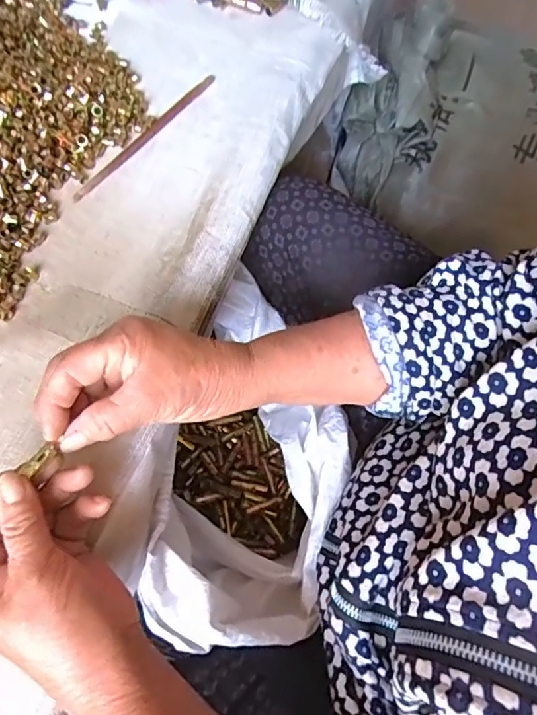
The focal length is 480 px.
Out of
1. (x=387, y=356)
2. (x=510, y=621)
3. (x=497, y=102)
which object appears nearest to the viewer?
(x=510, y=621)

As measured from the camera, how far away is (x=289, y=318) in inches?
17.87

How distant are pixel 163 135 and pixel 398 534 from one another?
0.38 metres

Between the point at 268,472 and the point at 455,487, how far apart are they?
0.30m

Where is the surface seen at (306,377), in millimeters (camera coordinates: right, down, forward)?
(24, 12, 310)

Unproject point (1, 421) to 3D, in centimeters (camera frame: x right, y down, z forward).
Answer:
(-18.9, 4.5, 34.2)

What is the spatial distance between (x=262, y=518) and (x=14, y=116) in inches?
18.13

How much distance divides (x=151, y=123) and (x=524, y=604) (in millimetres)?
443

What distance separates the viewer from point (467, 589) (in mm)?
229

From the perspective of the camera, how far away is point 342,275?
420 mm

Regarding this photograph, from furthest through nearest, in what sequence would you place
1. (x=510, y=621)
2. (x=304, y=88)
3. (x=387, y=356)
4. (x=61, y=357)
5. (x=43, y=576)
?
(x=304, y=88)
(x=387, y=356)
(x=61, y=357)
(x=43, y=576)
(x=510, y=621)

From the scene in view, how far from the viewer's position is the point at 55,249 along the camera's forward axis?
0.39 m

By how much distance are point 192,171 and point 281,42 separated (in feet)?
0.57

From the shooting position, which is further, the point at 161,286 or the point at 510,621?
the point at 161,286

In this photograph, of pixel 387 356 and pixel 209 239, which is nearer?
pixel 387 356

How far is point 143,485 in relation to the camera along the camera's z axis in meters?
0.34

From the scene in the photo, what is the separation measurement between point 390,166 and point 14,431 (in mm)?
593

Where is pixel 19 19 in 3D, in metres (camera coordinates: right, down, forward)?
(-0.245, -0.333, 0.448)

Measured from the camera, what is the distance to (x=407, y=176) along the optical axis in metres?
0.70

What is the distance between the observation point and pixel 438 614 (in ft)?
0.75

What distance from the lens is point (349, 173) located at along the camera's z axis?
70.1 cm

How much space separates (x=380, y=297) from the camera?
0.33m

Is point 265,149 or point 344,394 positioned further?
point 265,149
